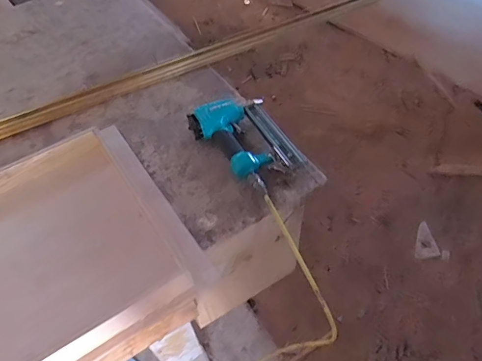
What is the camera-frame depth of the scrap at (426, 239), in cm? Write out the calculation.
Edge pixels: (420, 222), (438, 256)
Real size across the view ≈ 15.8 cm
Size in the image = √((438 − 420)² + (256 − 222)²) = 38 px
Focal length ≈ 390 px
Depth = focal length × real size / size in the image = 390 × 15.8 / 38 = 162.2 cm
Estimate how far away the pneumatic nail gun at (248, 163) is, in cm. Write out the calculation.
Edge pixels: (193, 110), (267, 194)
Real size across the view ≈ 23.3 cm
Size in the image = √((267 − 193)² + (194 − 110)²) = 112 px
Depth = focal length × real size / size in the image = 390 × 23.3 / 112 = 81.1 cm
